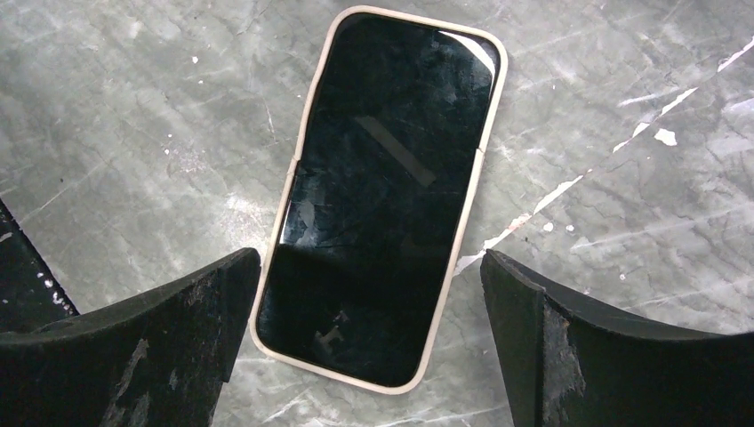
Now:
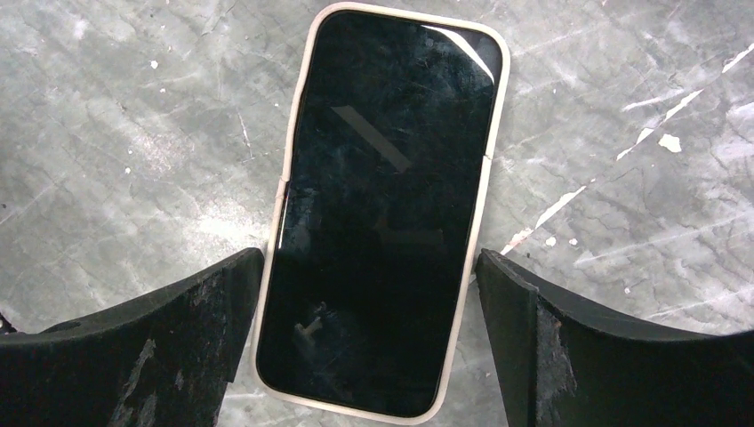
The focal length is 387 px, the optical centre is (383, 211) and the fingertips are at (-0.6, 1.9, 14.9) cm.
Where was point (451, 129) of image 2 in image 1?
[449, 123]
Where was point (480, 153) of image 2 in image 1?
[474, 146]
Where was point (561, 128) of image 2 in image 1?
[560, 121]
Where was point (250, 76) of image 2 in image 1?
[277, 71]
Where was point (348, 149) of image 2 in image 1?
[354, 135]
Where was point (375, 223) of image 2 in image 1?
[374, 203]
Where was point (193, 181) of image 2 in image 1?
[222, 162]
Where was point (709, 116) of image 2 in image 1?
[705, 113]
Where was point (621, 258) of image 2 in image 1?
[617, 245]
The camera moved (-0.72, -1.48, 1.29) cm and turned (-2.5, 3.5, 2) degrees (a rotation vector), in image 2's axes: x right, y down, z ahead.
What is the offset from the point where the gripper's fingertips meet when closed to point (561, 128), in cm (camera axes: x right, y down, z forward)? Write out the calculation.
In image 1: (560, 121)
Lens distortion: small
With the camera's turn undone = (560, 121) rotated by (2.5, -3.5, -2) degrees = (531, 100)
Disparity in x = 531 - 561 = -30 px
Pixels from centre = 531 - 383 = 148 px
Depth = (focal length · move right - pixels from centre · move ahead) / disparity = (387 · (-0.72) - 148 · 1.29) / (-30) = (-278.64 - 190.92) / (-30) = -469.56 / (-30) = 15.7 cm
Right of the camera = (x - centre x) · depth / focal length = (561 - 383) · 15.7 / 387 = 7.2 cm
Down from the camera = (y - centre y) · depth / focal length = (128 - 211) · 15.7 / 387 = -3.4 cm
From the fingertips = (right, down, depth) - fingertips = (7.2, -3.4, 15.7) - (-0.6, 1.9, 14.9) = (7.8, -5.3, 0.8) cm
Is that point where the fingertips would close? no
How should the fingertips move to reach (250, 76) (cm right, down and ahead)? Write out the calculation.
In image 1: (277, 71)
Lens distortion: small
With the camera's turn undone = (277, 71) rotated by (2.5, -3.5, -2) degrees = (244, 53)
Disparity in y = 53 - 76 = -23 px
Pixels from centre = 53 - 211 = -158 px
Depth = (focal length · move down - pixels from centre · move ahead) / disparity = (387 · (-1.48) - (-158) · 1.29) / (-23) = (-572.76 - (-203.82)) / (-23) = -368.94 / (-23) = 16.0 cm
Right of the camera = (x - centre x) · depth / focal length = (250 - 383) · 16.0 / 387 = -5.5 cm
Down from the camera = (y - centre y) · depth / focal length = (76 - 211) · 16.0 / 387 = -5.6 cm
From the fingertips = (right, down, depth) - fingertips = (-5.5, -5.6, 16.0) - (-0.6, 1.9, 14.9) = (-4.9, -7.5, 1.1) cm
Is that point where the fingertips would close? no
